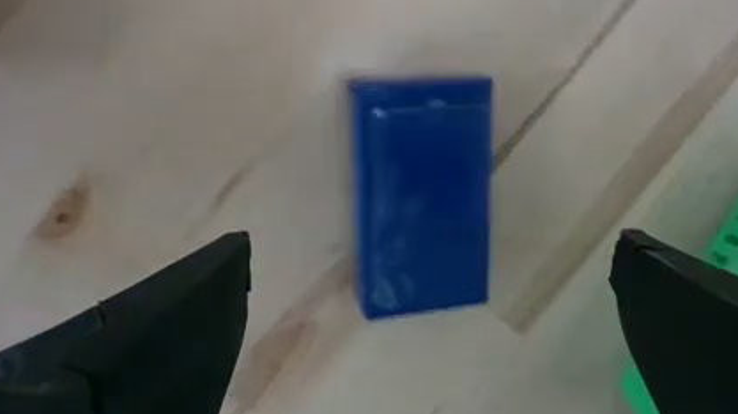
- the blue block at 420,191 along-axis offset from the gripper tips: 33 mm.
